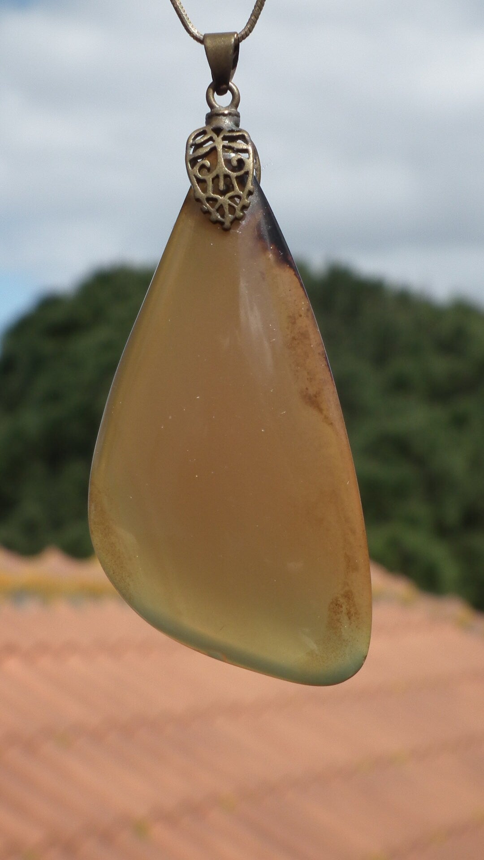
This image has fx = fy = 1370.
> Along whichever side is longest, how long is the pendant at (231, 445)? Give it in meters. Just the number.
0.05
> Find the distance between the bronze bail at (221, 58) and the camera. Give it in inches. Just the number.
5
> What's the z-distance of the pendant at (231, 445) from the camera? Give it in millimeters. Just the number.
124
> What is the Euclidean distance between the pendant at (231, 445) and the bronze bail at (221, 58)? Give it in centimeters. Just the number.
3
